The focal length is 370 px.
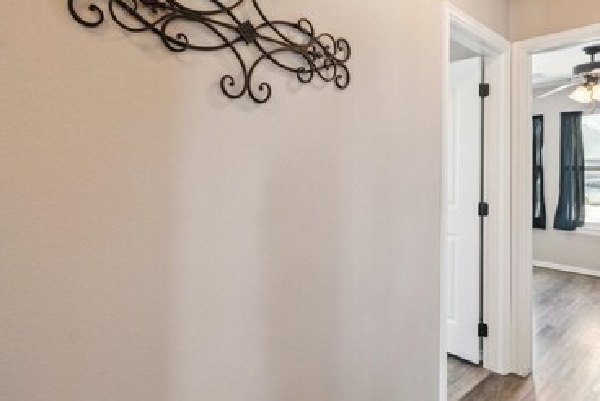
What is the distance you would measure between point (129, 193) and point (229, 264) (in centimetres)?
35

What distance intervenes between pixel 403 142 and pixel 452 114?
1.26m

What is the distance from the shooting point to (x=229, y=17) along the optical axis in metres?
1.01

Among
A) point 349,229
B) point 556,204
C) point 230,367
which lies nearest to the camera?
point 230,367

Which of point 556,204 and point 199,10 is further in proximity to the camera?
point 556,204

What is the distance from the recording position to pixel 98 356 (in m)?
0.86

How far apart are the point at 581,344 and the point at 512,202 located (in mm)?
1534

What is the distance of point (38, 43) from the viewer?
0.73 m

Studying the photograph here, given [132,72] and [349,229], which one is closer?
[132,72]

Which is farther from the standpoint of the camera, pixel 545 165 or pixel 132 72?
pixel 545 165

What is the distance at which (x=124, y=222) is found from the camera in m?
0.87

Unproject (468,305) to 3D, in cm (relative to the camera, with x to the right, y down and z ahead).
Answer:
(119, 72, 266)

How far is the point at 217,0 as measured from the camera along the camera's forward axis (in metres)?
0.98

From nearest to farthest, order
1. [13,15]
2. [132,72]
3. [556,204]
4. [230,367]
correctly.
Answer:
[13,15], [132,72], [230,367], [556,204]

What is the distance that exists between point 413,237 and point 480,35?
1.33 meters

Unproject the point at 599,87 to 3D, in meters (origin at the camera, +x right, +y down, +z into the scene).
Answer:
(2.91, -1.13, 3.53)

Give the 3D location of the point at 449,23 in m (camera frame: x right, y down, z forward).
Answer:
(0.78, -0.94, 1.88)

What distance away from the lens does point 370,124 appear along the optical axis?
1.48 metres

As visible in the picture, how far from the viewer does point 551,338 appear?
3.16m

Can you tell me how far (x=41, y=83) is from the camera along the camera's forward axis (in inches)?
29.0

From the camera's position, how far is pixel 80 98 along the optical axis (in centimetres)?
79

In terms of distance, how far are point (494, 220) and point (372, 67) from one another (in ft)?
5.07

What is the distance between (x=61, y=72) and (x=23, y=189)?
26 cm
